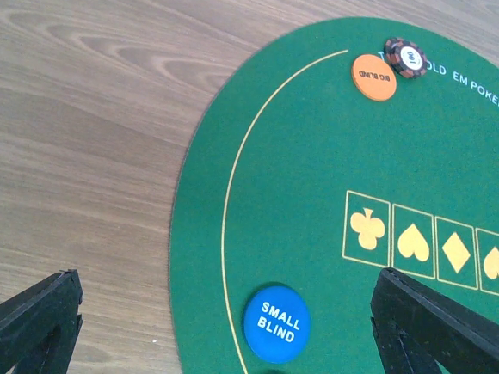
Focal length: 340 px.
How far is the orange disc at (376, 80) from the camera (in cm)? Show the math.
Real size: about 4.8 cm
Edges: (355, 59), (391, 95)
Size in the image = sqrt((391 - 355)^2 + (95 - 59)^2) = 51 px
Depth = focal length * real size / size in the image = 340 * 4.8 / 51 = 32.0 cm
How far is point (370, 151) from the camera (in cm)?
29.5
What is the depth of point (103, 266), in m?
0.212
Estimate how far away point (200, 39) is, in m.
0.283
